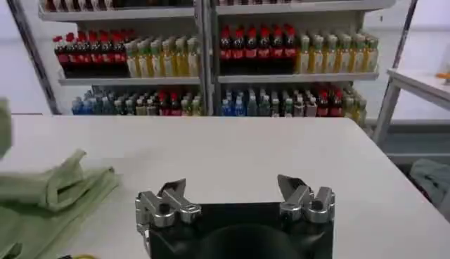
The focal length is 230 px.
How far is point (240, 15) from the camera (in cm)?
143.1
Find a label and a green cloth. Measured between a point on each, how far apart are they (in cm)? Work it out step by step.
Label: pixel (304, 67), depth ≈ 129.9 cm
Green cloth: pixel (49, 199), depth ≈ 35.1 cm
Offset in the image plane ≈ 84.4 cm
Depth offset = 129.9 - 35.1 = 94.8 cm
Distance = sqrt(offset in the image plane^2 + depth offset^2) = sqrt(84.4^2 + 94.8^2) = 126.9 cm
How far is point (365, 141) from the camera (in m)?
0.537
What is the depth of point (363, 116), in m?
1.387
